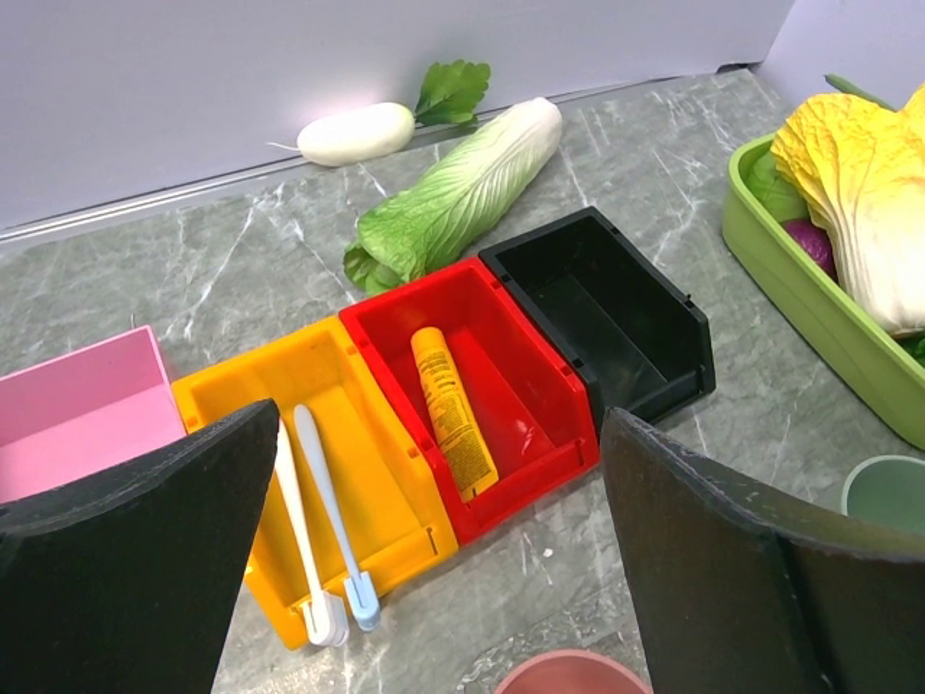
Operator: If the hand keeps moving straight where it points, how far until the fingertips are level with the green cup?
Robot: The axial distance from the jaws to the green cup is 70 mm.
Operator: Give the lateral move that would center the gripper on the yellow bin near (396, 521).
Robot: The left/right gap between the gripper fingers and the yellow bin measures 40 mm to the left.
Operator: left/right distance from the fingertips to the green cup
Robot: Measured left/right from the fingertips, the green cup sits 258 mm to the right.
Operator: How much approach distance remains between the fingertips and the yellow bin?
Robot: Depth-wise, along the approach, the yellow bin lies in front of the fingers by 80 mm.
